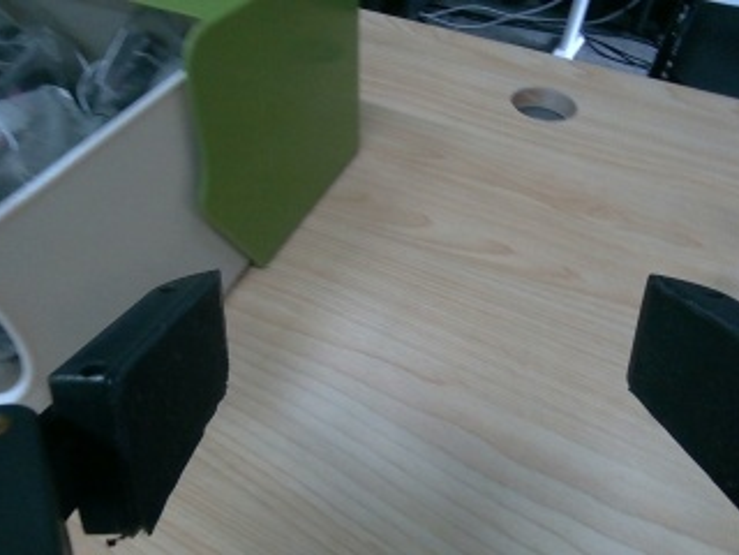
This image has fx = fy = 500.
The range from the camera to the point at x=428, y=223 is 29.4 cm.
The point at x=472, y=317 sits 24.9 cm from the camera.
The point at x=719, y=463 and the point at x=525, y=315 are 17.8 cm apart.
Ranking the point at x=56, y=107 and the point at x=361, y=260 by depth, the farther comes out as the point at x=361, y=260.
